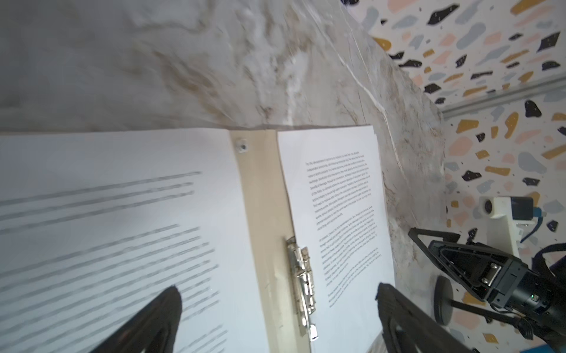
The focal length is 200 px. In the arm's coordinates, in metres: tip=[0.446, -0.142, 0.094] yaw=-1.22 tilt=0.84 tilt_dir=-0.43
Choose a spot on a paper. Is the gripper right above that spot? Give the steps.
Paper: pixel (122, 212)
Where the gripper would land: (213, 262)
Offset right in the picture ≈ -0.060 m
Offset up in the picture ≈ 0.038 m
Picture right, in the arm's axes = (cos(yaw), sin(yaw)) = (cos(-1.22), sin(-1.22)) = (0.344, -0.939)
Picture up, in the arm's axes = (-sin(yaw), cos(yaw)) = (0.939, 0.344)
Move = offset right × picture right + offset up × picture up = -0.060 × (0.344, -0.939) + 0.038 × (0.939, 0.344) = (0.015, 0.069) m
New position = tip + move = (0.446, -0.142) + (0.015, 0.069) = (0.461, -0.073) m
Length of the move = √(0.015² + 0.069²) = 0.071 m
Lined up (within 0.02 m)? 0.071 ≥ 0.02, so no
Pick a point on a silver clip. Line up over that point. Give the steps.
Silver clip: pixel (303, 284)
Where the gripper would land: (213, 262)
Offset right in the picture ≈ 0.099 m
Offset up in the picture ≈ -0.040 m
Picture right, in the arm's axes = (cos(yaw), sin(yaw)) = (cos(-1.22), sin(-1.22)) = (0.344, -0.939)
Picture up, in the arm's axes = (-sin(yaw), cos(yaw)) = (0.939, 0.344)
Move = offset right × picture right + offset up × picture up = 0.099 × (0.344, -0.939) + (-0.040) × (0.939, 0.344) = (-0.004, -0.107) m
New position = tip + move = (0.446, -0.142) + (-0.004, -0.107) = (0.442, -0.249) m
Length of the move = √((-0.004)² + (-0.107)²) = 0.107 m
Lined up to begin with (within 0.02 m)? 0.107 ≥ 0.02, so no
